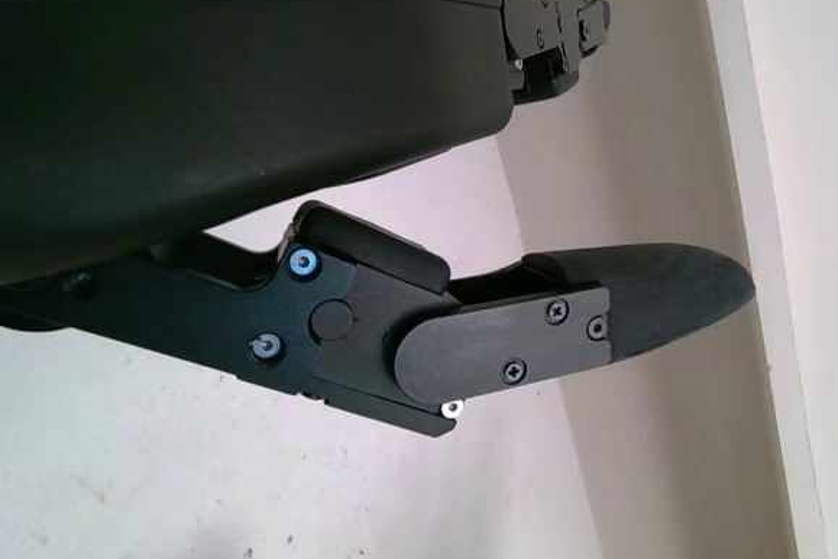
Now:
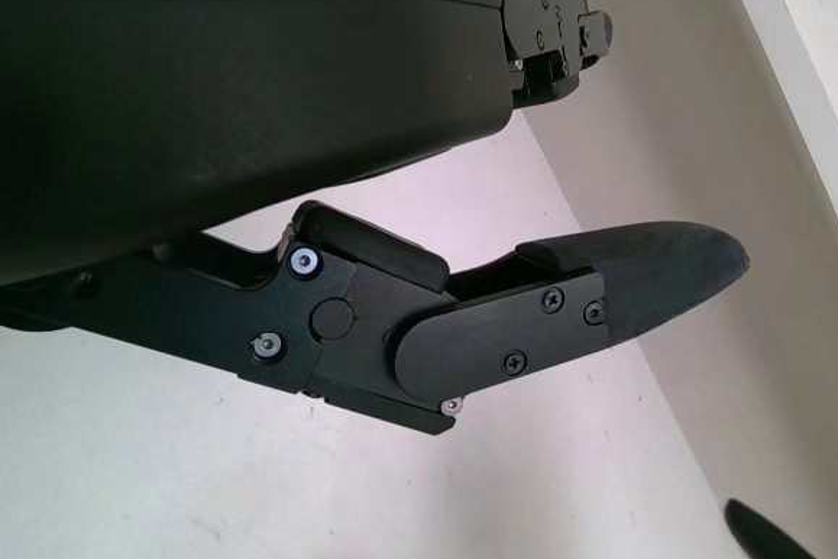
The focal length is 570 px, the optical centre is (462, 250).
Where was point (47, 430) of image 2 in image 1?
out of view
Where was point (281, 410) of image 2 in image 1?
[189, 377]
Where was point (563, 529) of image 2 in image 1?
[444, 512]
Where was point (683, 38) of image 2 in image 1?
[653, 64]
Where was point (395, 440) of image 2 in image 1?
[299, 416]
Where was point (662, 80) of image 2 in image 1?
[625, 99]
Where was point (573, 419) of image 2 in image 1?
[475, 408]
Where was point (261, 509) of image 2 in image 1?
[152, 474]
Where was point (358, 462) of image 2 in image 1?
[258, 434]
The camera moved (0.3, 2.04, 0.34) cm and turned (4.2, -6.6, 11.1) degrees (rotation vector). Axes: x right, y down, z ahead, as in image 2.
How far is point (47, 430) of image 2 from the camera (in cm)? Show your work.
Same point in image 1: out of view, so can't triangulate
Depth by eye ≈ 16.1 cm
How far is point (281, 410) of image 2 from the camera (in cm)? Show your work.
Same point in image 1: (189, 377)
Lens distortion: small
Without the rotation = (189, 377) rotated by (-4.2, 6.6, -11.1) degrees = (293, 458)
Parallax in y = 458 − 410 = 48 px
Pixels from centre = 458 − 250 = 208 px
Depth = (focal length × move down − pixels from centre × move ahead) / parallax = (570 × 2.04 − 208 × 0.34) / 48 = (1162.8 − 70.72) / 48 = 1092.08 / 48 = 22.8 cm
